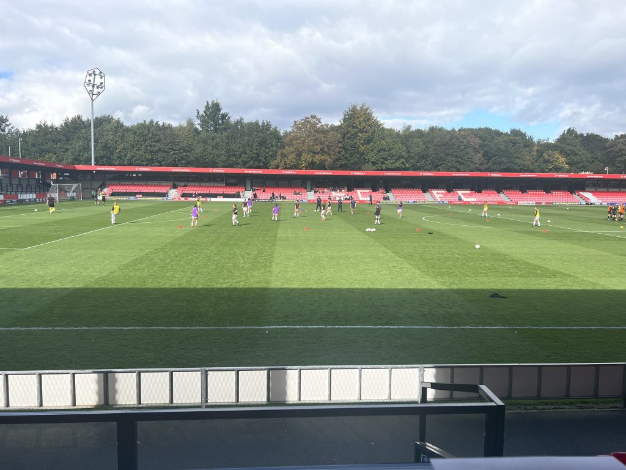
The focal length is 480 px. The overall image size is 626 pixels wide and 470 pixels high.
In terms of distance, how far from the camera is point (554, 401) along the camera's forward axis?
845 cm

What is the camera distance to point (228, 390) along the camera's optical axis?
7801 mm

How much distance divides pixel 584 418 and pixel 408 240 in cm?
2116

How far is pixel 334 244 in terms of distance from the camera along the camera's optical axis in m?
26.8

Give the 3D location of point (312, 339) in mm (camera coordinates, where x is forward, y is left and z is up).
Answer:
(11172, 22, -2464)

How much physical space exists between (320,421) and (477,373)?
484 cm

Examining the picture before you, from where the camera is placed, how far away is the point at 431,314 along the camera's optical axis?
44.0ft

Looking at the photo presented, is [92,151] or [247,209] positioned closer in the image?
[247,209]

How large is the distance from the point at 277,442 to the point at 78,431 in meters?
2.60

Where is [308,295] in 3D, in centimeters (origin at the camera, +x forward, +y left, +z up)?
(1531, 15, -194)

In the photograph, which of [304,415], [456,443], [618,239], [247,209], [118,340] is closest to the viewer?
[304,415]

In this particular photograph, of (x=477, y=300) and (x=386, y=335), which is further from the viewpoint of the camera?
(x=477, y=300)

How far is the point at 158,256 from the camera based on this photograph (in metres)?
22.0

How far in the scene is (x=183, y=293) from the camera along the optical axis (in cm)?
1523

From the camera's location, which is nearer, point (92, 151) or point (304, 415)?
point (304, 415)

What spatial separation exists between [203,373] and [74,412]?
5035 millimetres

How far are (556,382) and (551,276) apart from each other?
38.2 feet

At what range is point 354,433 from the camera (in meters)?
4.65

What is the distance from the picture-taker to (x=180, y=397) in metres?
7.79

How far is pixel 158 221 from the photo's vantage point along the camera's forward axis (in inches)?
1501

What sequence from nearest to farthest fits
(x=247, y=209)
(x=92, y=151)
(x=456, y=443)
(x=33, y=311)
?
1. (x=456, y=443)
2. (x=33, y=311)
3. (x=247, y=209)
4. (x=92, y=151)

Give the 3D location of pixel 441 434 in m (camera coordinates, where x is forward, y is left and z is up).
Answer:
(3.52, -0.95, -1.48)

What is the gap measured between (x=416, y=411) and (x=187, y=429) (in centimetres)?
516
